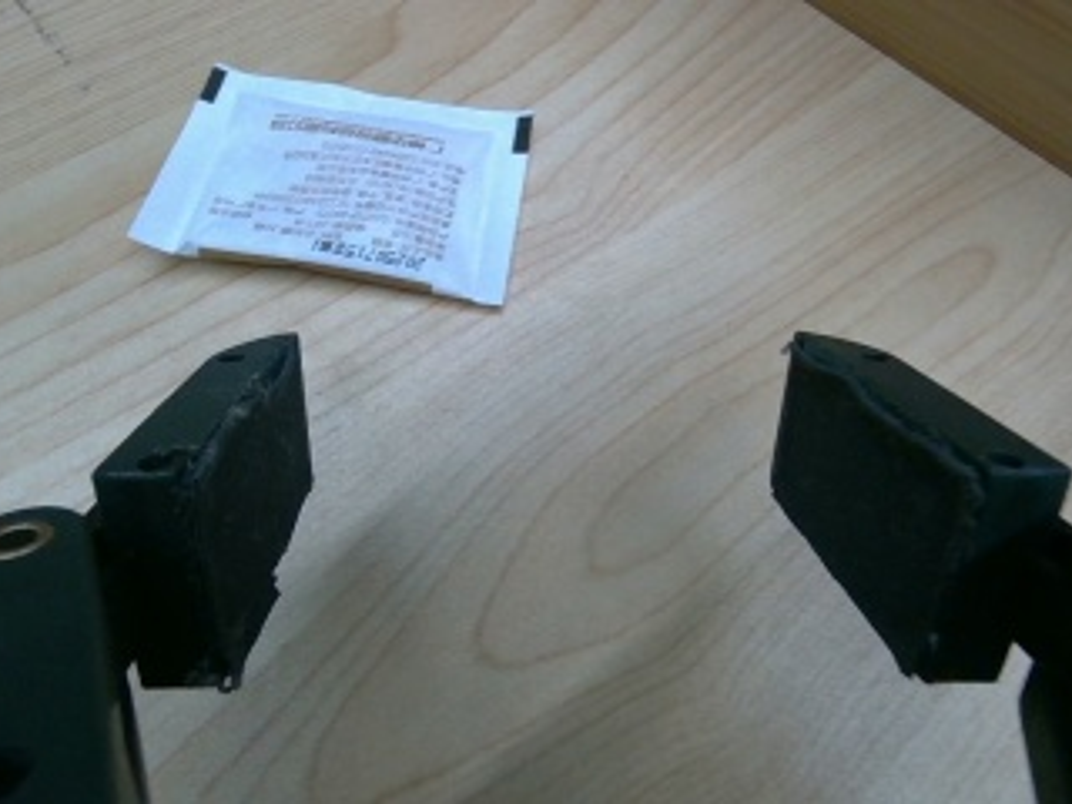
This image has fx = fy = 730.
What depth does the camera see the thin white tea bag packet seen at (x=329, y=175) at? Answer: The thin white tea bag packet seen at (x=329, y=175) lies at roughly 14.2 centimetres from the camera.
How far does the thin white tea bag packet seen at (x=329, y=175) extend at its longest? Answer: The longest side of the thin white tea bag packet seen at (x=329, y=175) is approximately 7.0 centimetres.
